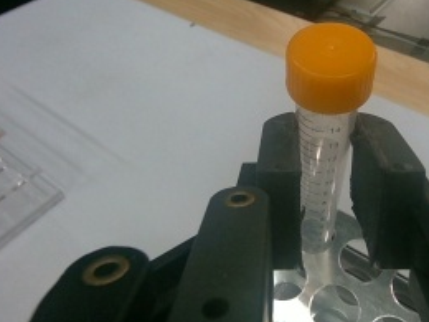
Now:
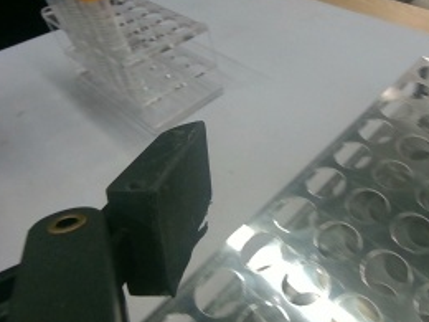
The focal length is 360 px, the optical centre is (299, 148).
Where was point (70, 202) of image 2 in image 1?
out of view
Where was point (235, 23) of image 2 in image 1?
[100, 71]
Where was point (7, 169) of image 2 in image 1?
out of view
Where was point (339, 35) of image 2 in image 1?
[232, 87]
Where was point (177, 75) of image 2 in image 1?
out of view
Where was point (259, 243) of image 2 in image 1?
out of view
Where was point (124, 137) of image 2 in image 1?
out of view
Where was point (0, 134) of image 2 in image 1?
out of view
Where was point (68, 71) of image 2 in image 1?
out of view
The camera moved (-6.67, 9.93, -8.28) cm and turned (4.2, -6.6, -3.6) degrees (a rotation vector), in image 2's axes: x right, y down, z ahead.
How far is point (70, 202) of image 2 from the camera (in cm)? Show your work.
Same point in image 1: out of view, so can't triangulate
Estimated depth ≈ 26.9 cm
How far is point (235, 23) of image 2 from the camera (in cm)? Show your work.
Same point in image 1: (100, 71)
Lens distortion: small
Without the rotation = (100, 71) rotated by (-4.2, 6.6, 3.6) degrees = (157, 91)
Parallax in x = 157 - 235 = -78 px
Pixels from centre = 157 - 299 = -142 px
Depth = (focal length × move right - pixels from centre × move ahead) / parallax = (360 × (-6.67) - (-142) × (-8.28)) / (-78) = (-2401.2 - 1175.76) / (-78) = -3576.96 / (-78) = 45.9 cm
